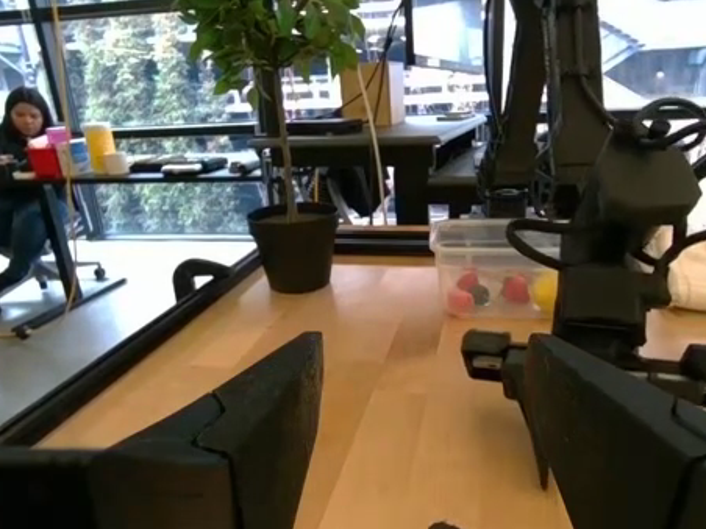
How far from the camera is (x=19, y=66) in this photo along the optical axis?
325.3cm

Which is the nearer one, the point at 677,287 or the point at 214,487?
the point at 214,487

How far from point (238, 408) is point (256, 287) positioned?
24.62 inches

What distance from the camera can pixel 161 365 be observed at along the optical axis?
0.501 metres

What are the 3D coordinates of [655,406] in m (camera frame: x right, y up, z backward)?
(0.043, -0.020, -0.069)

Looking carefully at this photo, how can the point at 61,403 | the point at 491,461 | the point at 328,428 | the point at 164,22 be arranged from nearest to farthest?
the point at 491,461
the point at 328,428
the point at 61,403
the point at 164,22

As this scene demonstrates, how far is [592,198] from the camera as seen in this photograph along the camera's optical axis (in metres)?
0.351

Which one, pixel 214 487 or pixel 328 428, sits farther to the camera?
pixel 328 428

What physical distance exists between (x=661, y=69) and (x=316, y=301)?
8.981ft

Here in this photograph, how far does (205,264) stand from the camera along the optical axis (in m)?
0.695

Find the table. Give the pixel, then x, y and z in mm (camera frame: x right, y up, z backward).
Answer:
(427, 434), at (55, -126, -371)

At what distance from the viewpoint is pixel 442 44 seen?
1004 millimetres

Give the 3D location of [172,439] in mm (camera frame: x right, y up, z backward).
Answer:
(-22, -22, -64)

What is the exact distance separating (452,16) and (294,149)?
0.431 m

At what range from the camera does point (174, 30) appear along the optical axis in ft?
9.893

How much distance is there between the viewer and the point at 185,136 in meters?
3.192

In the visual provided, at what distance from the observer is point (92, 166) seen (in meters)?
2.065

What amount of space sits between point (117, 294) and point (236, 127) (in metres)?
1.197
